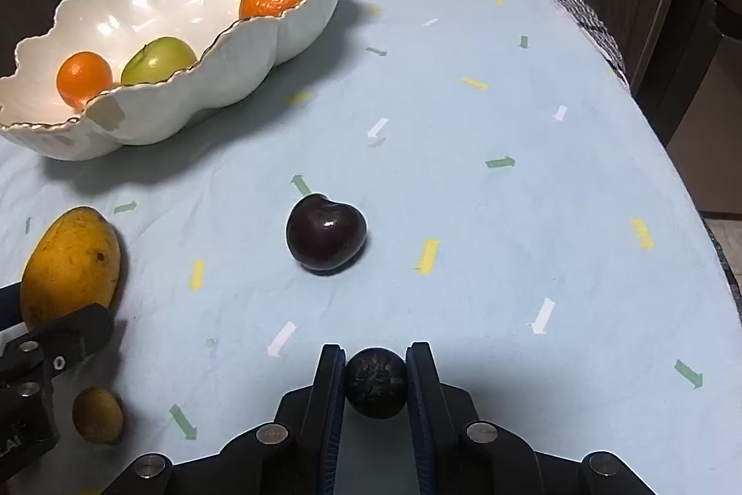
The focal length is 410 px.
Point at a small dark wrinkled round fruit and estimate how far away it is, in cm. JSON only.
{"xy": [376, 379], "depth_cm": 11.2}
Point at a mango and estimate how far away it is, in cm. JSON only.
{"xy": [72, 269], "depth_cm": 13.4}
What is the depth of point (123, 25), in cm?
27.6
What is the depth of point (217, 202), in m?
0.183
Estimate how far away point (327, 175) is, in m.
0.183
